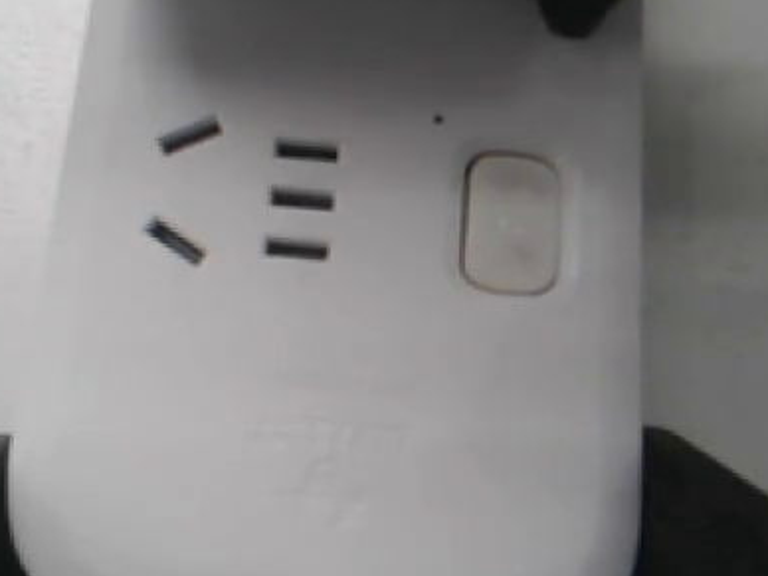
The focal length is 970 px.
Q1. With the power strip as the fixed target, is the switch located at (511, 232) moved down or up in the image?
A1. down

Q2. If the fingers spread to 2.5 cm, is the switch too wide for them?
A2. no

Q3. Taking the switch as reference, does the power strip lie to the right or left of it in the picture?
A3. left

